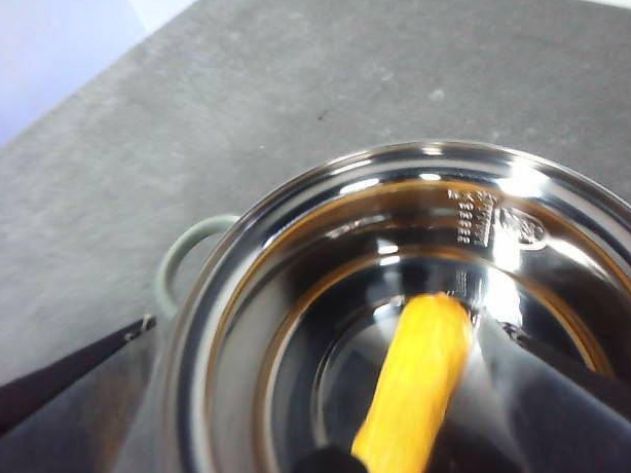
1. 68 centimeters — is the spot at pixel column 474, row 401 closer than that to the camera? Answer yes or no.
Yes.
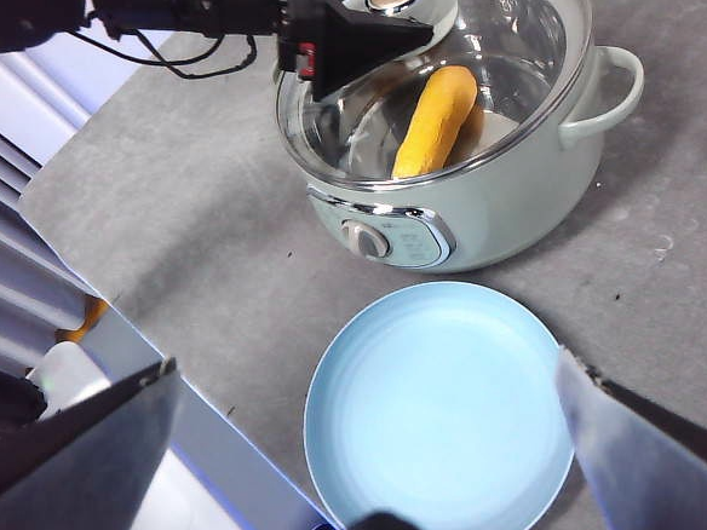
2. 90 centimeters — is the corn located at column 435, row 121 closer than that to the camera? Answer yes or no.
Yes.
